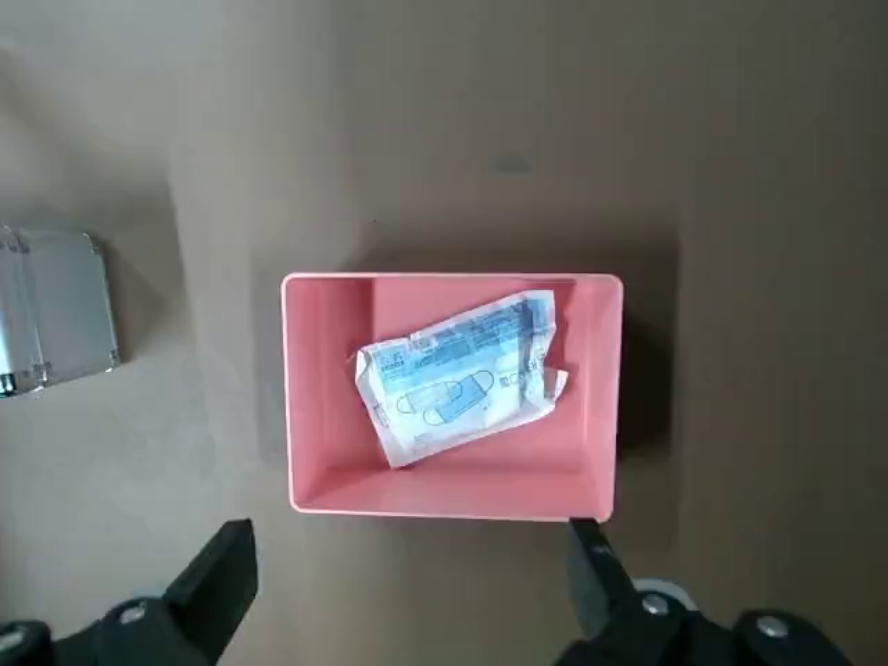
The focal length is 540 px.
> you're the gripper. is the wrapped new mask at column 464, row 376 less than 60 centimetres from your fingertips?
Yes
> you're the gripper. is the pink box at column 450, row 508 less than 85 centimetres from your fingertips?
Yes
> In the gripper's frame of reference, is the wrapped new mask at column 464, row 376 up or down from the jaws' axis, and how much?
Down 4.0 centimetres
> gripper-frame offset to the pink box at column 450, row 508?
Right 1.2 centimetres, down 16.3 centimetres, forward 36.8 centimetres
